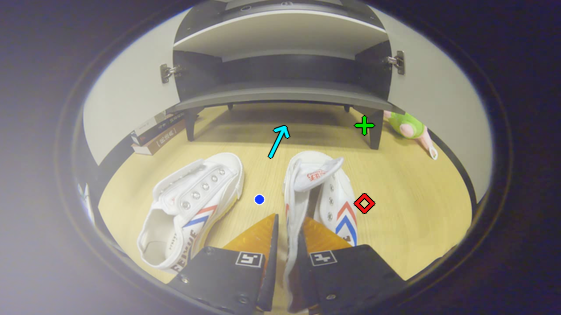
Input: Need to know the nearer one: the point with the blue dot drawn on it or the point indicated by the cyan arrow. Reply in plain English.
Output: The point with the blue dot drawn on it sits closer.
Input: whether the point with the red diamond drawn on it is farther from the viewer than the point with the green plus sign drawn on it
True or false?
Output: False
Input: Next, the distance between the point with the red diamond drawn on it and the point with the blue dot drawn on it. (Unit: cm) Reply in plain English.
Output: It comes to 15.6 cm.
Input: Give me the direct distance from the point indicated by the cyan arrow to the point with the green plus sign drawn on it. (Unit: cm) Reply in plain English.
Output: Best guess: 24.4 cm.
